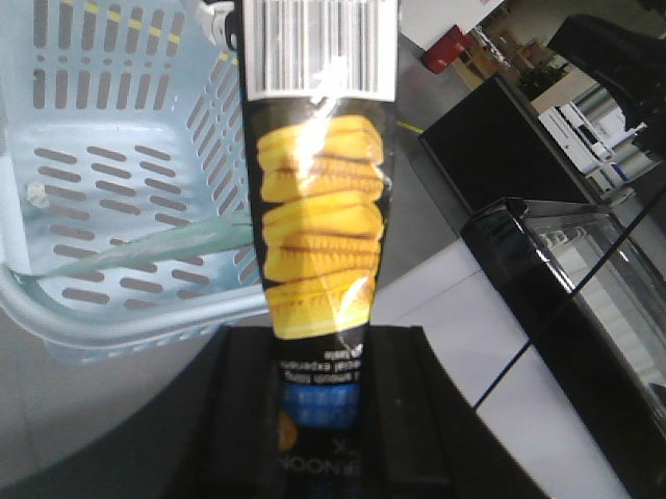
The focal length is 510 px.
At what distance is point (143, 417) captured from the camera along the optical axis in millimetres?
80

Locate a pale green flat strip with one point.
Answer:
[146, 250]

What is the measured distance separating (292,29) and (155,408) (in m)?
0.067

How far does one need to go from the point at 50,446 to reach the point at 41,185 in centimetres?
65.9

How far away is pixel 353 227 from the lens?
92mm

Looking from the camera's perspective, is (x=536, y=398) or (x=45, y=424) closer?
(x=536, y=398)

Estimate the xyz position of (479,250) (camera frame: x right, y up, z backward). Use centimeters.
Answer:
(21.9, -3.3, -70.9)

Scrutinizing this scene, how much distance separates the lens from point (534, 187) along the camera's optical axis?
209.6 centimetres

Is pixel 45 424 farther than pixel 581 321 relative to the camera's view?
Yes

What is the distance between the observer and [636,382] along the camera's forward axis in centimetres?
60.8

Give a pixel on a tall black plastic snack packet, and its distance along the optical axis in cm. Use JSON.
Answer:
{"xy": [317, 186], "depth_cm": 8.9}

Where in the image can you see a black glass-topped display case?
[583, 291]

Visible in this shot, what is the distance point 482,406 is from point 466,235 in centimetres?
23.2

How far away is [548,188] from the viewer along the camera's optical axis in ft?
6.805

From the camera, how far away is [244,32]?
0.290ft

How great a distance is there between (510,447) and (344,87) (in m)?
0.669

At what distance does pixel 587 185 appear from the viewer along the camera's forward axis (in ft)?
6.846

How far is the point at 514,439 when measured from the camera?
2.221 feet

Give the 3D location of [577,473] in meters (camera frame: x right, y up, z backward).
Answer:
(0.316, -0.305, -0.635)

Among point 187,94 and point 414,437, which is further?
point 187,94

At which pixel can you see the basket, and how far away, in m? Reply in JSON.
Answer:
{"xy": [116, 177], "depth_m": 0.468}
